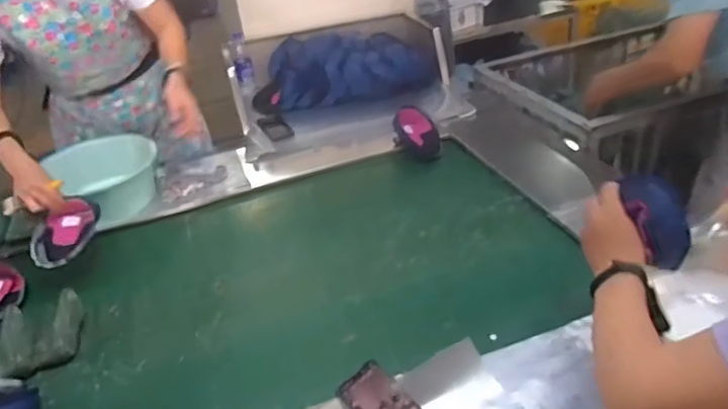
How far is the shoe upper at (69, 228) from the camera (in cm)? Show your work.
Edge pixels: (93, 201), (35, 265)
Actual size ≈ 18.9 cm
Apparent size = √((93 − 35)² + (265 − 201)²) = 86 px
Focal length ≈ 570 px
Depth = focal length × actual size / apparent size = 570 × 18.9 / 86 = 125.3 cm
